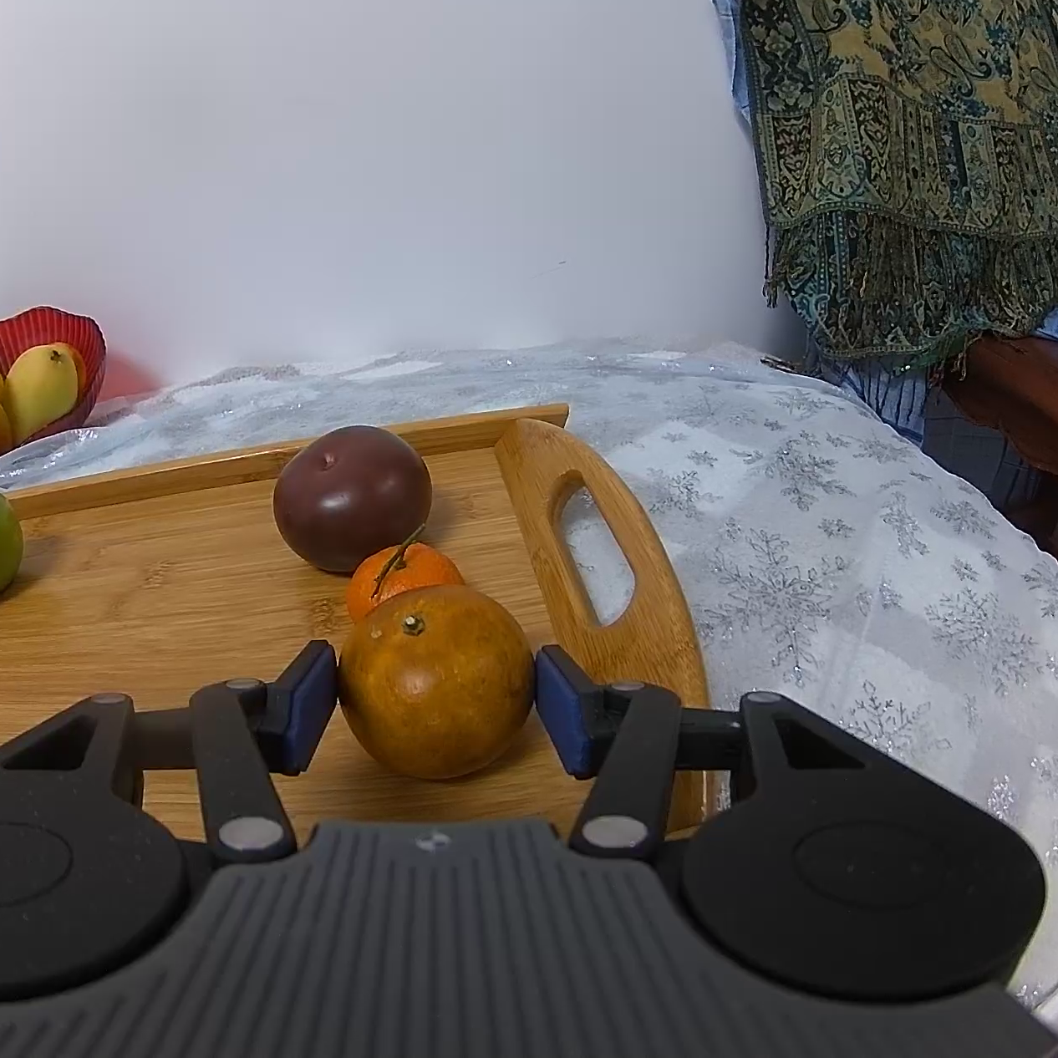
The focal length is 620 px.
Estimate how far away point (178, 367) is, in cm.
64.5
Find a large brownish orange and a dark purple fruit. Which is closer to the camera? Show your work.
Large brownish orange: pixel (435, 680), depth ~ 12.5 cm
Dark purple fruit: pixel (352, 496), depth ~ 23.0 cm
Comparison: 12.5 < 23.0
Answer: large brownish orange
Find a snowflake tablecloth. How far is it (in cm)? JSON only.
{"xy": [861, 557], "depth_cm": 23.0}
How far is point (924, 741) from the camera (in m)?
0.147
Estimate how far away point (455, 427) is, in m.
0.324
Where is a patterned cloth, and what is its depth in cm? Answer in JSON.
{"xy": [919, 156], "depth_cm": 40.9}
